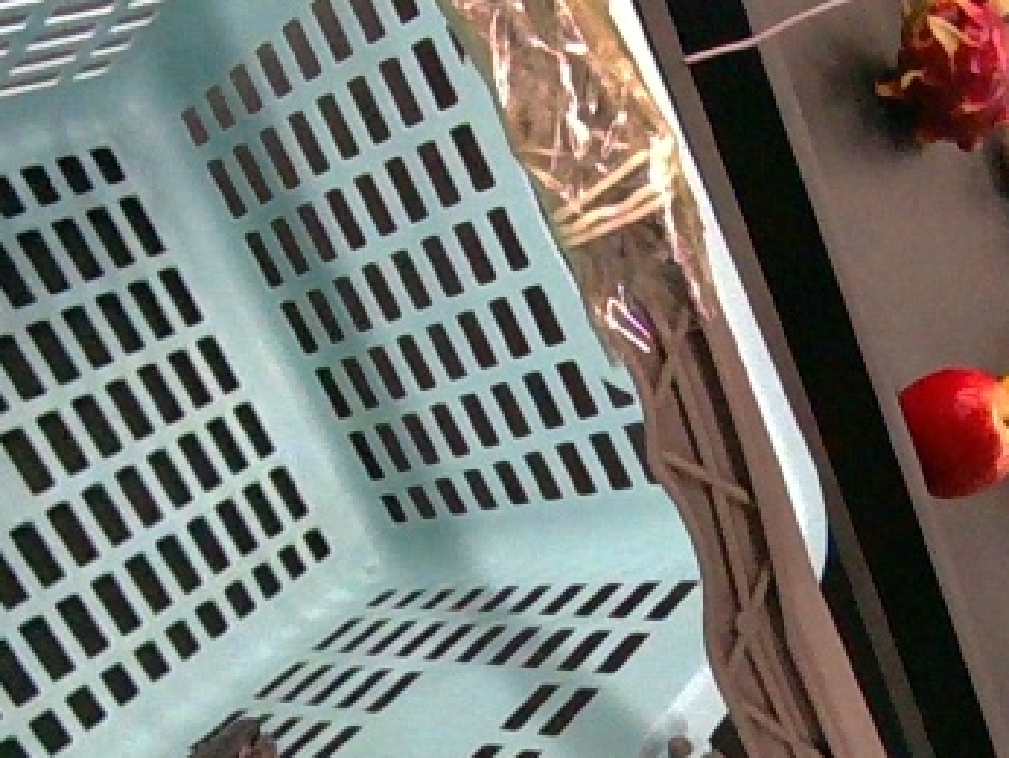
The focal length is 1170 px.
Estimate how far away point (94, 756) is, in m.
0.39
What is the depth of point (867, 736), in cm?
17.4
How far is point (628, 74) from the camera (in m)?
0.13
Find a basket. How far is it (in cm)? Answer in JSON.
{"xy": [161, 392], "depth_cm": 42.5}
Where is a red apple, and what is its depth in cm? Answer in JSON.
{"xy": [960, 409], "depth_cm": 86.1}
